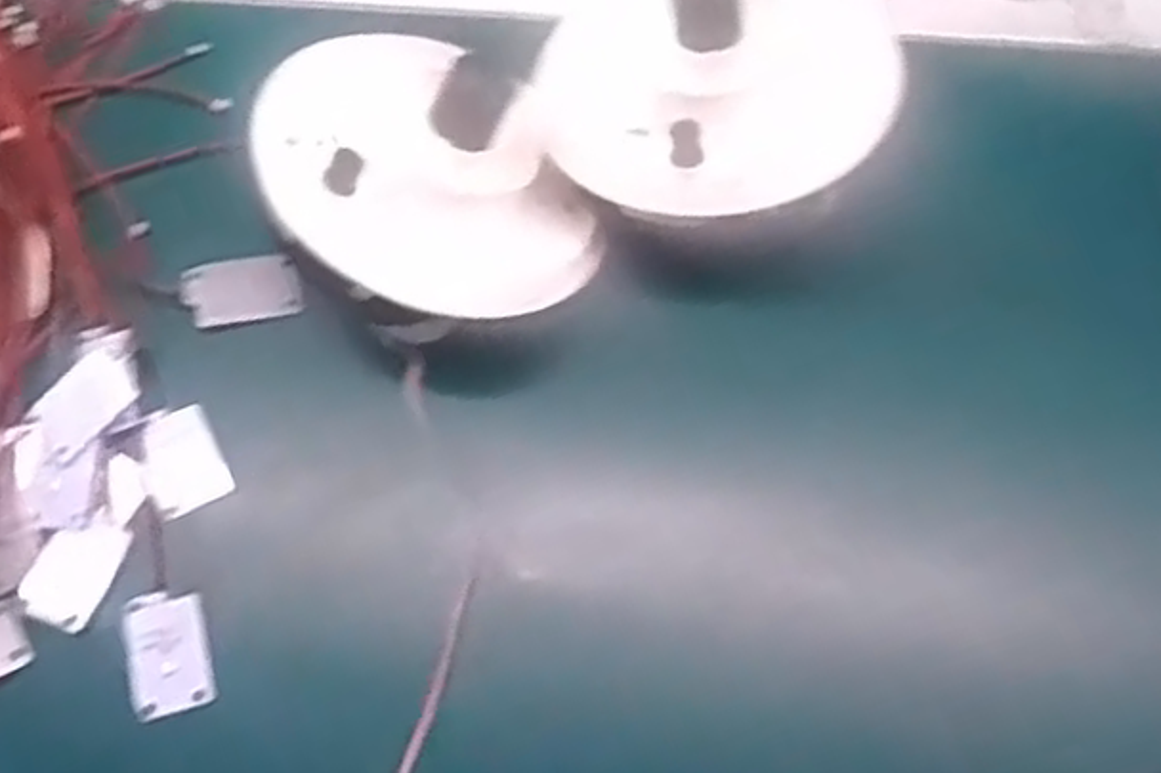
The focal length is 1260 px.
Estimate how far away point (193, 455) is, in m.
0.448
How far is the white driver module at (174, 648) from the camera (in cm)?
42.1
